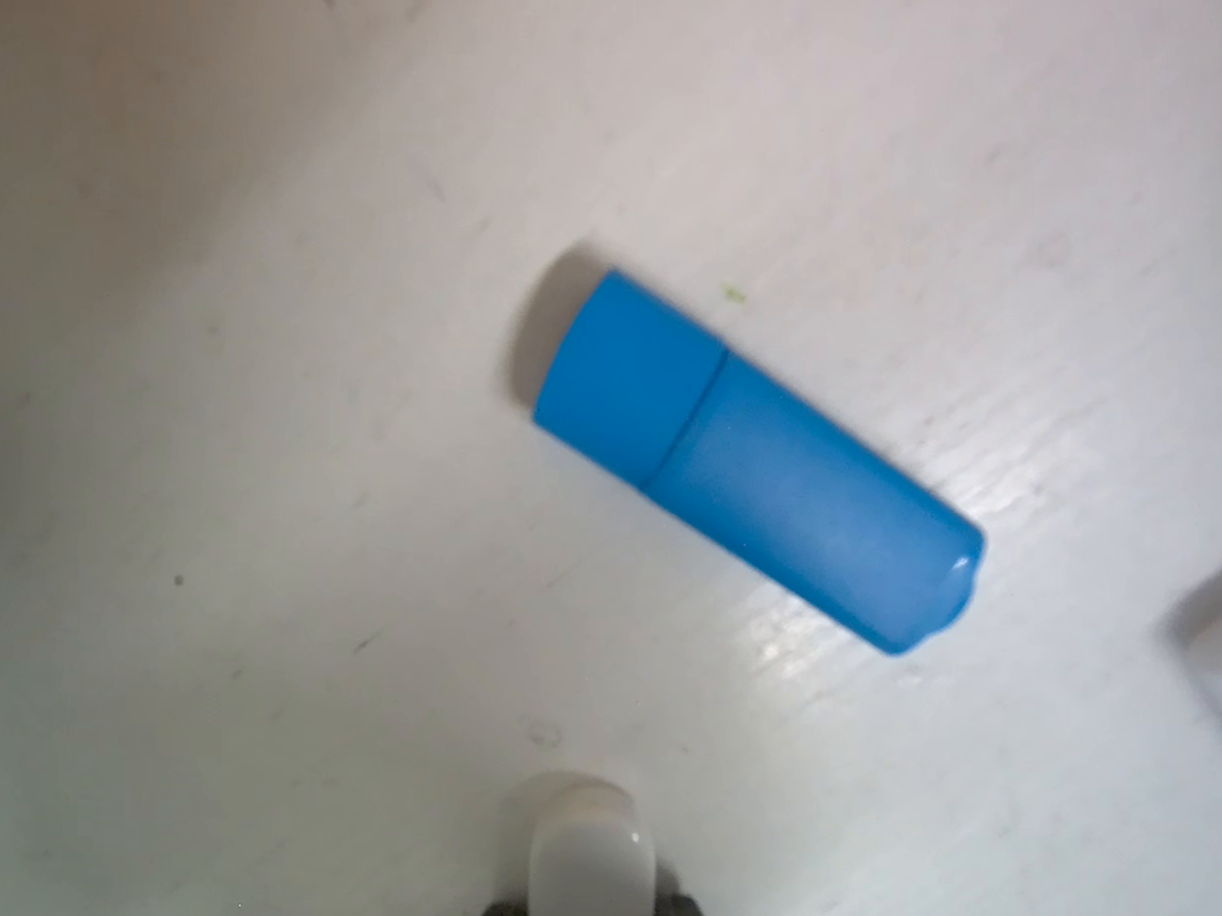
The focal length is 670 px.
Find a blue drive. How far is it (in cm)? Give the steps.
Location: (653, 401)
Endpoints: (564, 338), (964, 605)
Span in pixels = √((964 - 564)² + (605 - 338)²) = 481 px
Real span ≈ 4.9 cm
Depth = focal length × real span / span in pixels = 670 × 4.9 / 481 = 6.8 cm
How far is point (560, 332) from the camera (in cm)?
6.9
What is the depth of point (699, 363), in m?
0.064
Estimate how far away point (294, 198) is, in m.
0.066
